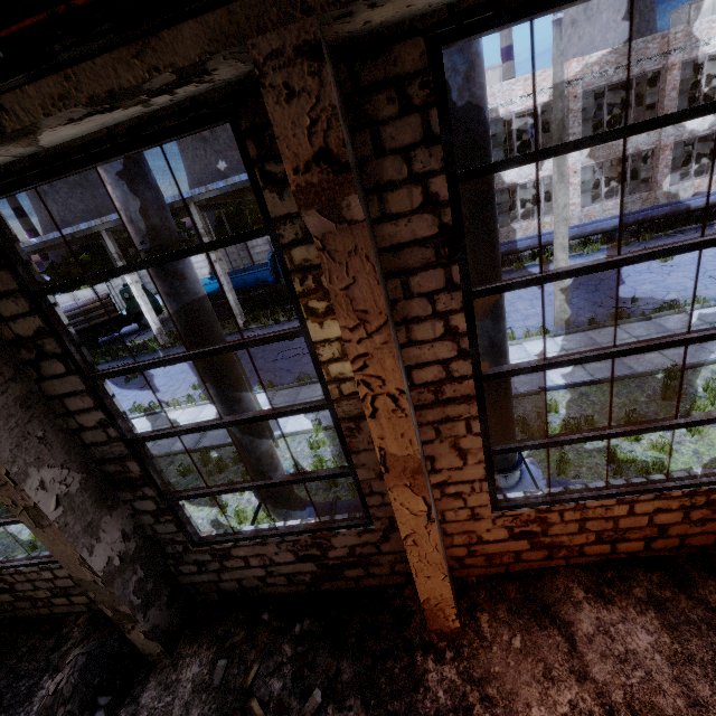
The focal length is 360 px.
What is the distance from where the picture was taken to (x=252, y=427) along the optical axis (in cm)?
580

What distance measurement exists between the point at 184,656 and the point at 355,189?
7.03m

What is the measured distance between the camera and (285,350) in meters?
17.5

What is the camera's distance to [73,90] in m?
2.15

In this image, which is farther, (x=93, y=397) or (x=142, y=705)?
(x=142, y=705)

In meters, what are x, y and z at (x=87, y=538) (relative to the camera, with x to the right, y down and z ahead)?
(-3.48, 2.33, 4.61)

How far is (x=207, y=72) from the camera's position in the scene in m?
2.22

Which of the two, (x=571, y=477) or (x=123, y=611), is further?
(x=571, y=477)

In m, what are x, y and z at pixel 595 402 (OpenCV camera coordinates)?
(5.85, 1.09, 8.80)

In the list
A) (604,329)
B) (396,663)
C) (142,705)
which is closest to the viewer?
(396,663)

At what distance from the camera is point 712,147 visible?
129 ft

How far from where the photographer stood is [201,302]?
5.00m

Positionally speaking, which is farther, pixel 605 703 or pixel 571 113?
pixel 571 113

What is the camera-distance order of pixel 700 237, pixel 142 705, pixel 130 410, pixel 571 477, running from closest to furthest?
pixel 700 237 < pixel 142 705 < pixel 571 477 < pixel 130 410

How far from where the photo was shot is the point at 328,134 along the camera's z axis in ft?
7.02

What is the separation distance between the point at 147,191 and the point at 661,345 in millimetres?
6013

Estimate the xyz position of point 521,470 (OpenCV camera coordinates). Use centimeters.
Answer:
(276, 189, 603)

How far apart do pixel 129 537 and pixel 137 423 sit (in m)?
10.8

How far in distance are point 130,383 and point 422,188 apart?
20.6 metres

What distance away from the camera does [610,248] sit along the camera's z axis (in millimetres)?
18828

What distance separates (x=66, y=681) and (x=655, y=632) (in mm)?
7978

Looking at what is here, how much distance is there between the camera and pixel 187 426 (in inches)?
181

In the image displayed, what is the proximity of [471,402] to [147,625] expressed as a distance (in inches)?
222
